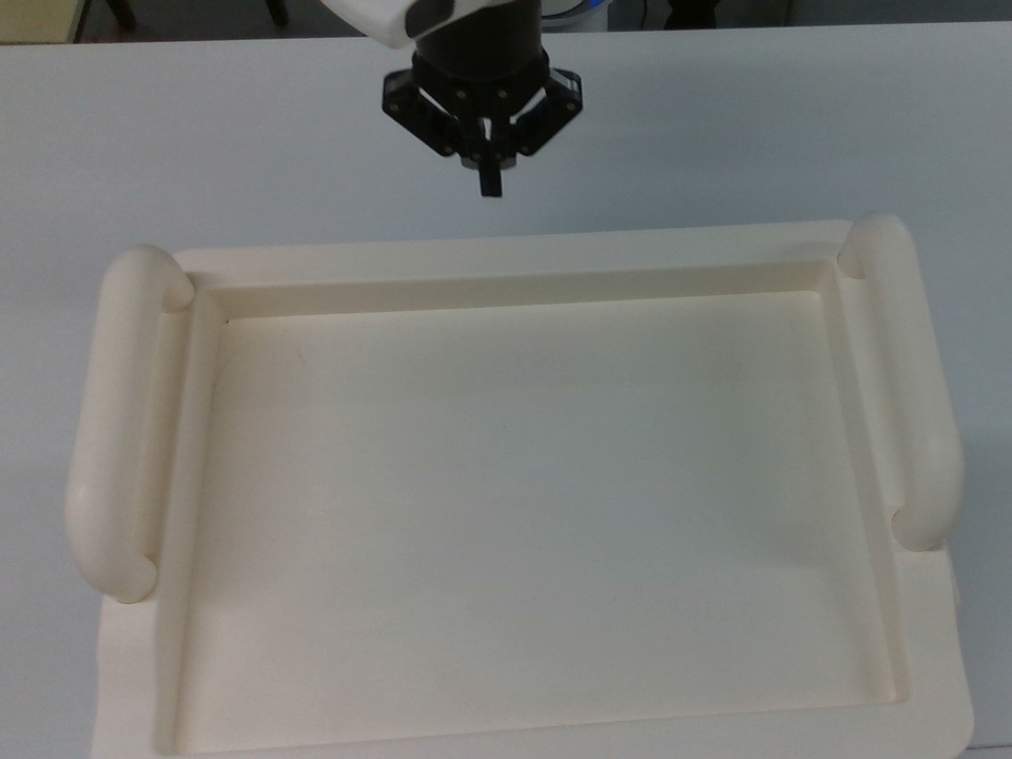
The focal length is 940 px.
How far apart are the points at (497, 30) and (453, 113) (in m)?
0.083
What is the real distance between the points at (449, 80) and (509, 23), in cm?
7.1
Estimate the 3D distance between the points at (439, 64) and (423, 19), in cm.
6.6
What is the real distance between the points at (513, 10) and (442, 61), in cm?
5.3
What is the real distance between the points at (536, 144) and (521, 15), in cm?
11.1
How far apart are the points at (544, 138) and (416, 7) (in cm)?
16.2
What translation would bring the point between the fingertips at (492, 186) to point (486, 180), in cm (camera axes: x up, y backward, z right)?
-0.1, 2.0, -0.2
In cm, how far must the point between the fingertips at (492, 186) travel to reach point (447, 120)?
6.1
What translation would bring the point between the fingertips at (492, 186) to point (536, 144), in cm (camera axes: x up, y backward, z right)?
1.7, 4.9, 3.5
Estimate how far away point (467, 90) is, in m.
0.577
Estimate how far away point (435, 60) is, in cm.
53.8
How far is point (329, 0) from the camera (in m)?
0.468
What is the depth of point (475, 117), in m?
0.604
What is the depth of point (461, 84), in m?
0.574
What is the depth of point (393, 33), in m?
0.466
